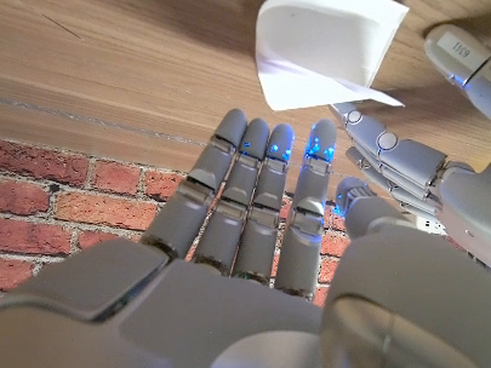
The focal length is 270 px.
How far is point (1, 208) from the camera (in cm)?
50.6
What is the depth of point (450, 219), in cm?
18.7
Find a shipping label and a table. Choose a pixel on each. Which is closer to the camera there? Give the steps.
Shipping label: at (326, 40), depth: about 15.1 cm
Table: at (64, 49), depth: about 19.3 cm
Depths: 15.1 < 19.3
Closer to the camera: shipping label
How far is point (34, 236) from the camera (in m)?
0.523
